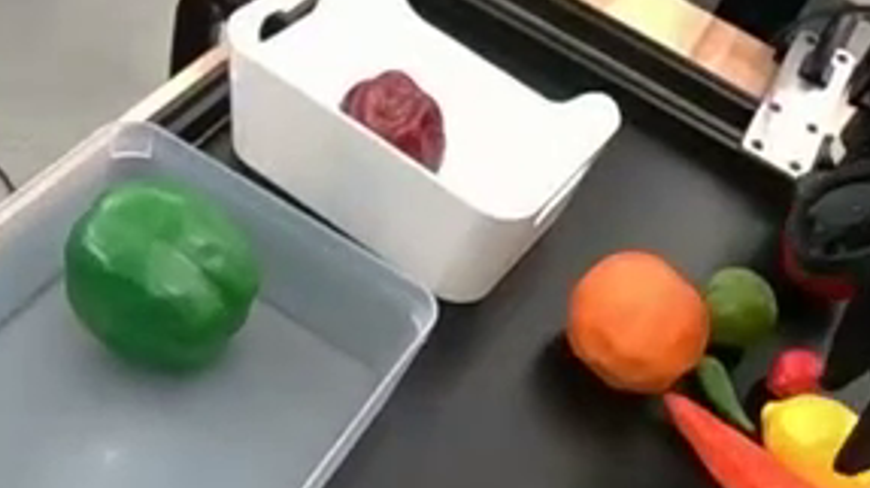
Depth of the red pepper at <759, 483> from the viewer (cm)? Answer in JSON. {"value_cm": 51.3}
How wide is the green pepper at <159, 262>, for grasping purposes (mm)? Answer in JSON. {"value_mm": 84}
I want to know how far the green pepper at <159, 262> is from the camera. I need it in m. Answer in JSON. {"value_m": 0.431}
